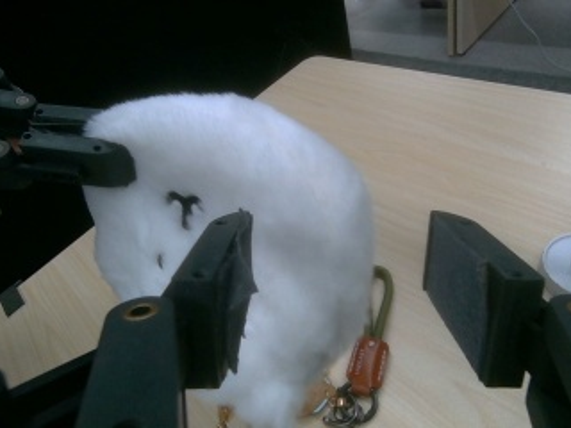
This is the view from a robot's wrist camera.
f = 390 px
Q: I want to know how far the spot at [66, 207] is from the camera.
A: 37.3 inches from the camera.
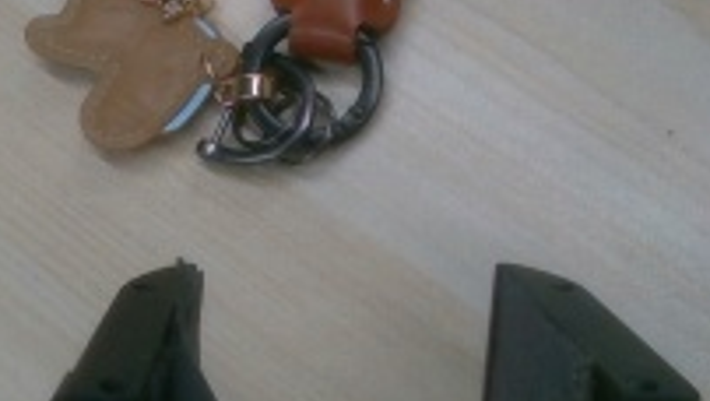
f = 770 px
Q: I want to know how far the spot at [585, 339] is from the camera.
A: 3.3 inches from the camera.
